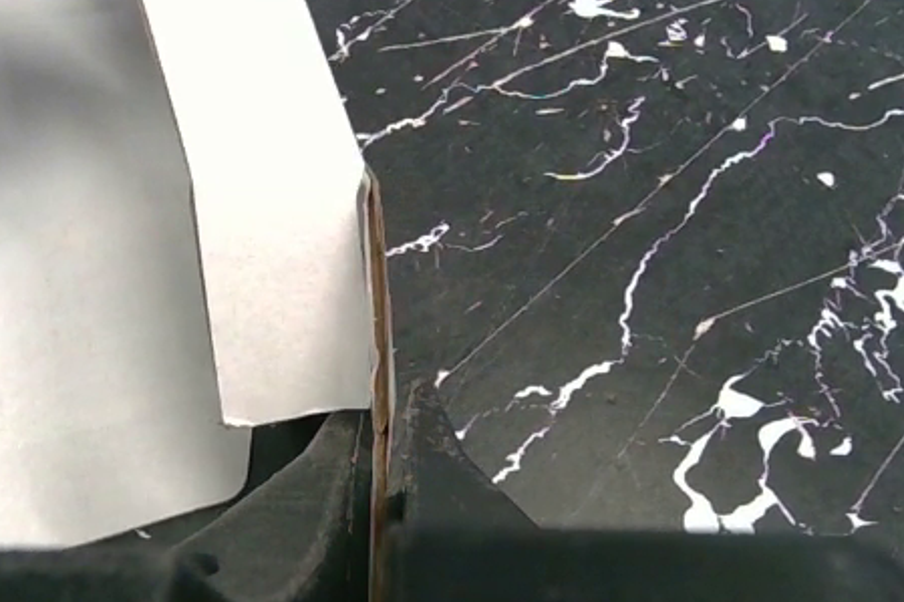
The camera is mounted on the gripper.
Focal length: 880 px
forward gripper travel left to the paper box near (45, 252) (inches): 1.9
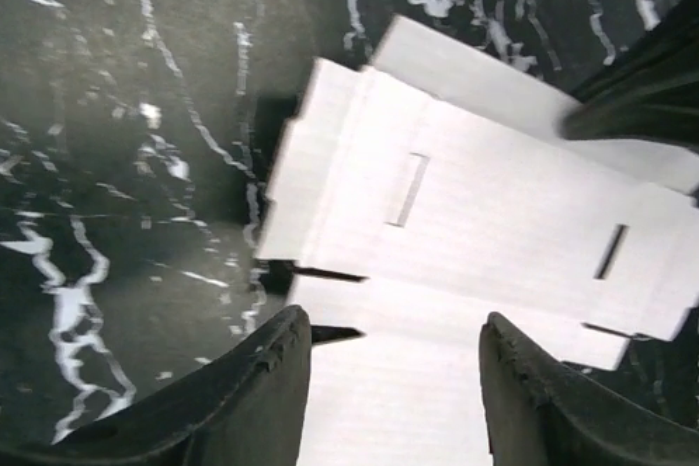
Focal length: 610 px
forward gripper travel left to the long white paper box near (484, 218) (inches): 3.9
